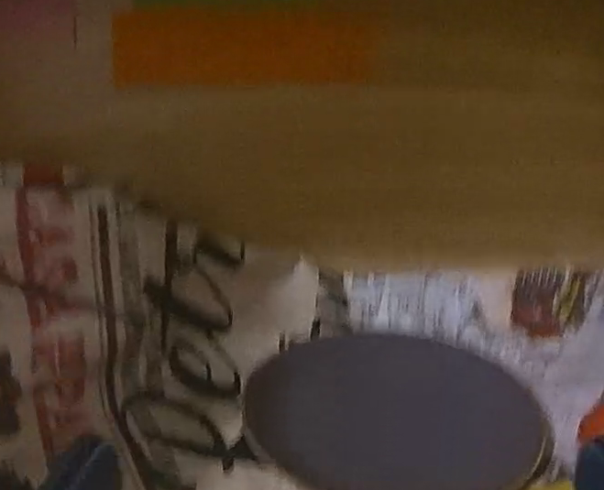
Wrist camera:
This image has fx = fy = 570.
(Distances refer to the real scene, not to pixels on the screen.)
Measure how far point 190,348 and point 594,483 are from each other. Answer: 33.1 cm.
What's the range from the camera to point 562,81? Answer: 45.9 cm.
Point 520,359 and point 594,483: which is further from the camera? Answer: Point 520,359.
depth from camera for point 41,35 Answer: 38.4 cm.
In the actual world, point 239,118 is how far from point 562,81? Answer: 28.9 cm.
